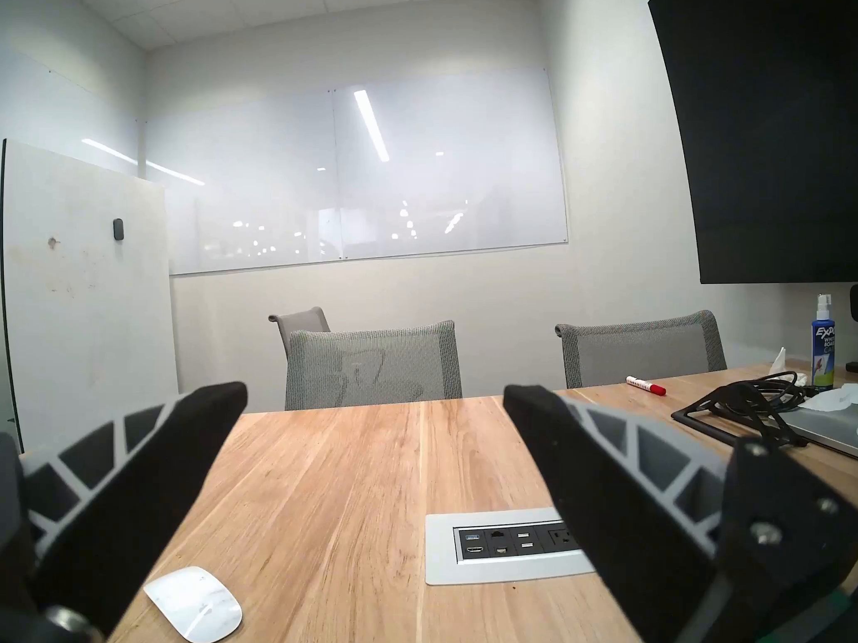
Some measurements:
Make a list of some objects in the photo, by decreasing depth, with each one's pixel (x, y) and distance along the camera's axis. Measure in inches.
- whiteboard: [365, 169], 109.7 in
- gray mesh chair: [313, 319], 82.4 in
- whiteboard: [85, 278], 80.8 in
- gray mesh chair: [328, 370], 42.7 in
- gray mesh chair: [691, 344], 38.2 in

